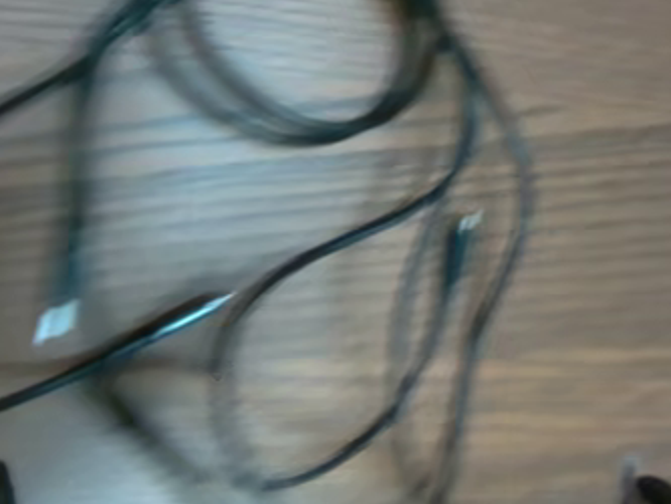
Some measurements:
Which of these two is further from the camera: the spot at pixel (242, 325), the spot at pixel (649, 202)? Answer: the spot at pixel (649, 202)
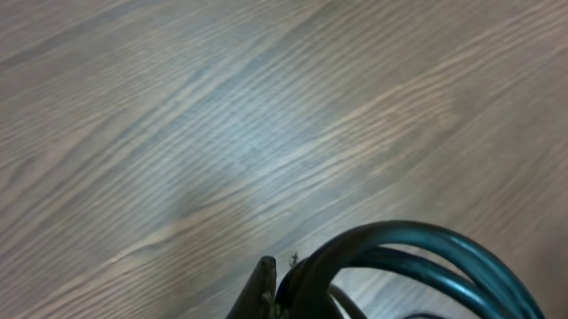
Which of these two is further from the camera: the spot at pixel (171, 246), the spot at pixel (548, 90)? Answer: the spot at pixel (548, 90)
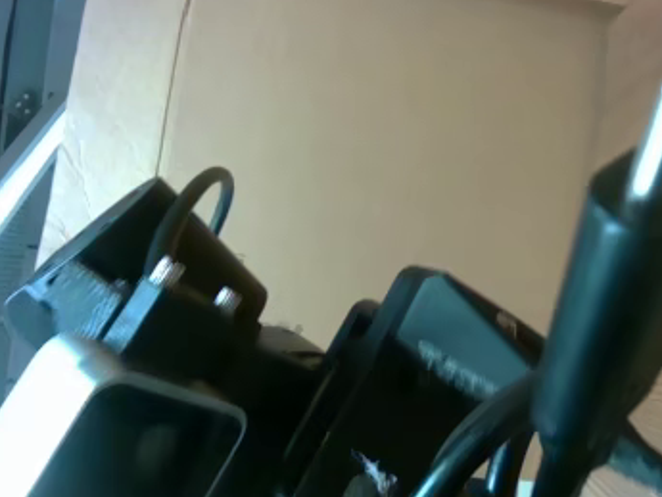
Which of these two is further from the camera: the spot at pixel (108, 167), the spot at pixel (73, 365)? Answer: the spot at pixel (108, 167)
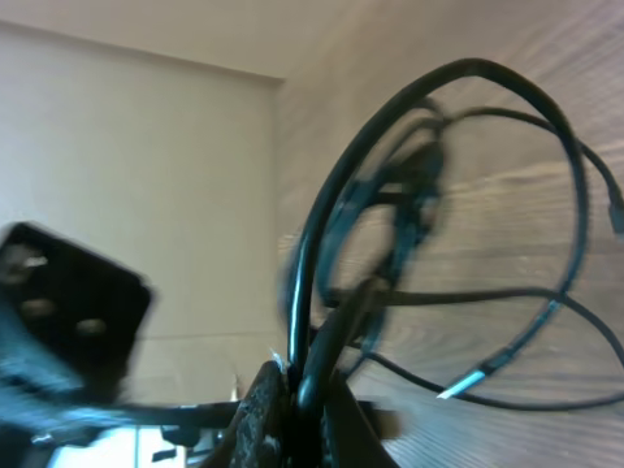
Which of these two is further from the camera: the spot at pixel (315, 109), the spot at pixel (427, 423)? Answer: the spot at pixel (315, 109)
